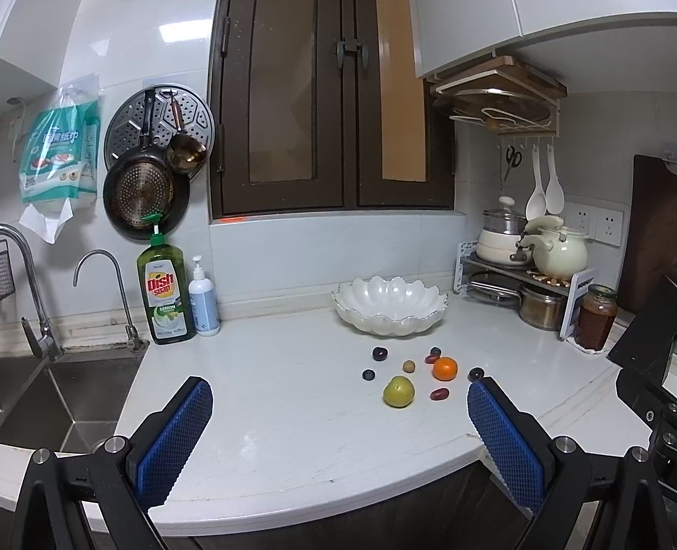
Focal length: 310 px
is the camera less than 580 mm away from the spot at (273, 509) Yes.
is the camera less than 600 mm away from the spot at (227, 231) No.
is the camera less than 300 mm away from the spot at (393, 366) No.
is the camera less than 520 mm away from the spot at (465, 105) No.
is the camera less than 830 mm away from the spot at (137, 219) Yes.
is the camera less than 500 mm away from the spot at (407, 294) No.
